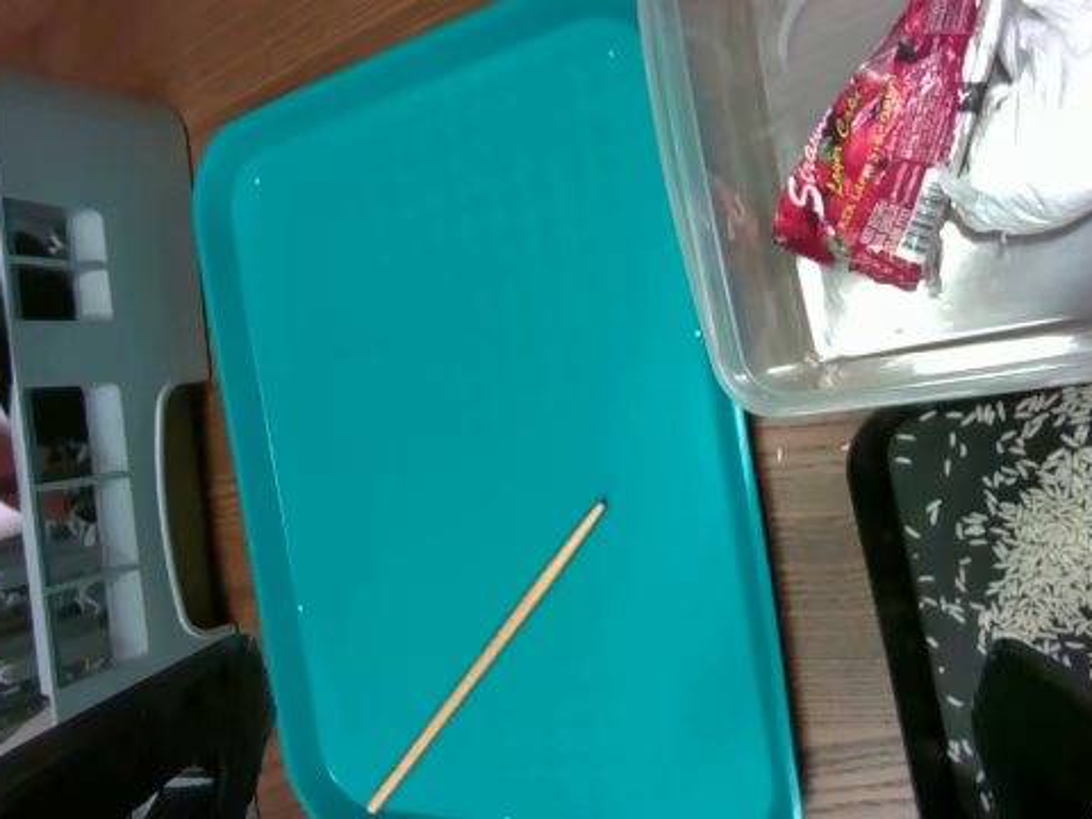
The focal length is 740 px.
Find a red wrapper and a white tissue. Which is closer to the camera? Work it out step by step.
Red wrapper: at (861, 208), depth ≈ 27.1 cm
White tissue: at (1088, 105), depth ≈ 22.2 cm
Compare the depths: 22.2 < 27.1
Answer: white tissue
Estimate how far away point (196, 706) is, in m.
0.079
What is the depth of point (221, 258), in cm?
43.0
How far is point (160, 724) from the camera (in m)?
0.073
